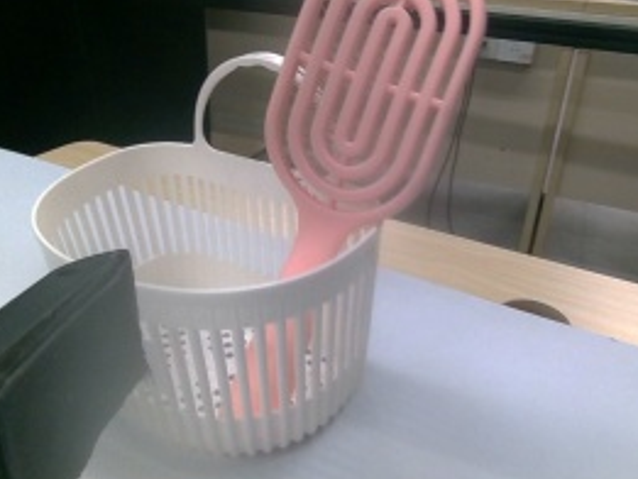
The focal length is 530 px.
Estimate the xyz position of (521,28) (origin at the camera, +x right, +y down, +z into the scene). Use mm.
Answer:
(359, -374, 912)

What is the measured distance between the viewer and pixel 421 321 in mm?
318

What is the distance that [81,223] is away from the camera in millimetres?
274

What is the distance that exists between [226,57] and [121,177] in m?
1.44

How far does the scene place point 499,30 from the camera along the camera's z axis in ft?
3.03

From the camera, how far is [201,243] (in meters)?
0.33

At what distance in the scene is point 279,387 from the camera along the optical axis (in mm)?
218

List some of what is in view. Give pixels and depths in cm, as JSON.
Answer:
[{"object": "basket", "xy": [194, 343], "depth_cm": 19.8}, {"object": "brush", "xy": [380, 98], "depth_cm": 20.9}]

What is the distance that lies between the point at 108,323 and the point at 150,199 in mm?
242

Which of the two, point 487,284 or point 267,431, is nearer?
point 267,431

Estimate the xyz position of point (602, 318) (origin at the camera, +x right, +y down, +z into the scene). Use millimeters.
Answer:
(193, 54, 350)

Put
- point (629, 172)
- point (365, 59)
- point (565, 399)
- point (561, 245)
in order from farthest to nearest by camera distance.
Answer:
point (561, 245) → point (629, 172) → point (565, 399) → point (365, 59)

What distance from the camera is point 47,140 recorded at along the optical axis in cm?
152.0

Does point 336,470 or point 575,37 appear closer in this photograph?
point 336,470

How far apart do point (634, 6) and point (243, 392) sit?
3.973ft

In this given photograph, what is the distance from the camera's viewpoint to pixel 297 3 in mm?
1115

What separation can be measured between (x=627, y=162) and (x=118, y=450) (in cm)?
133.9

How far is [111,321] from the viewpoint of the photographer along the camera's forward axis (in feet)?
0.25
